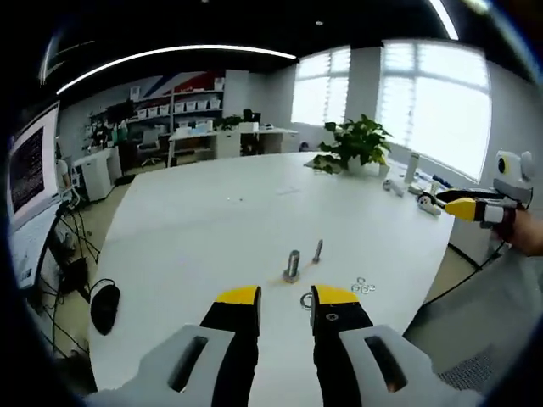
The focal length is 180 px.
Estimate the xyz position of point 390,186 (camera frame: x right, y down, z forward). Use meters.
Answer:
(0.553, -0.109, 0.817)

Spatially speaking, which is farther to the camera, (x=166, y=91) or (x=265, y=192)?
(x=166, y=91)

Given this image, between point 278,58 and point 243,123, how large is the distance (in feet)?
11.199

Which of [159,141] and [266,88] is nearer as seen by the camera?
[159,141]

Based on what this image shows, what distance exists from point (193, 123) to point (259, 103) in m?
2.286

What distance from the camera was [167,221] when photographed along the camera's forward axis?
1.499 ft

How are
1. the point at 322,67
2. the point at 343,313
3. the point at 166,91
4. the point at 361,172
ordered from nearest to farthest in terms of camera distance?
the point at 343,313
the point at 361,172
the point at 322,67
the point at 166,91

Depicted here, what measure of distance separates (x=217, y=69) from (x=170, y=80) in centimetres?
156.7

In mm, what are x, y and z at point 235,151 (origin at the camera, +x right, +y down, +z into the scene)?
(-887, -1002, 3043)

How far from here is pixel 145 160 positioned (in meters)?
3.761

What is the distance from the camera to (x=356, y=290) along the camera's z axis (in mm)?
308

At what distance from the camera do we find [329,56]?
108.09 inches

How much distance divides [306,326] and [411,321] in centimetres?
21.6

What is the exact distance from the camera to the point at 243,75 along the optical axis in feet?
15.209

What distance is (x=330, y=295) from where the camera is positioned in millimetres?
86

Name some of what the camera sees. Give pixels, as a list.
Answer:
- mouse [105,306]

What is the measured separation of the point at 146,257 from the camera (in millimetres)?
320

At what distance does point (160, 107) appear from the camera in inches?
147.01
